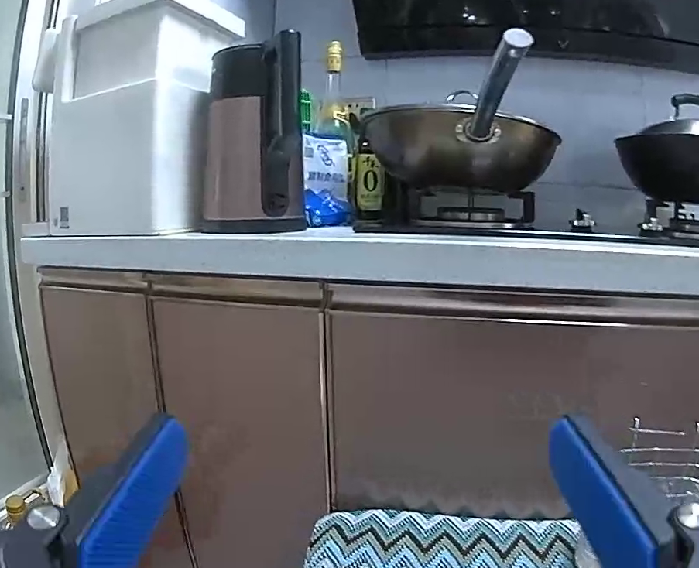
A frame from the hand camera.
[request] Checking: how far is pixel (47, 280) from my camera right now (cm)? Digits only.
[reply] 68
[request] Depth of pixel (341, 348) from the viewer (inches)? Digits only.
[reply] 22
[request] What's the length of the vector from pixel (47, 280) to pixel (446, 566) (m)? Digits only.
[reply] 0.73
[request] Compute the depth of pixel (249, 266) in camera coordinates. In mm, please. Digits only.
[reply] 558
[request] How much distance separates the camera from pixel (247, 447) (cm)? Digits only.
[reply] 62
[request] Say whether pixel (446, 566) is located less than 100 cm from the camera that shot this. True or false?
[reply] True.
